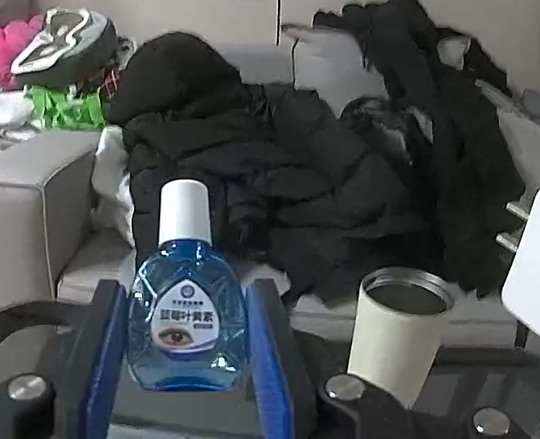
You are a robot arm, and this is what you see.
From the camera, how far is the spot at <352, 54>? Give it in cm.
105.4 cm.
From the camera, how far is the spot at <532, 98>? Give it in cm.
124.0 cm.
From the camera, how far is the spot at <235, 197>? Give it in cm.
90.2 cm.
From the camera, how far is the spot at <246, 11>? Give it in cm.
130.3 cm.
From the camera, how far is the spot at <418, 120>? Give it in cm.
88.8 cm.
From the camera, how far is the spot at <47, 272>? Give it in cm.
77.2 cm.
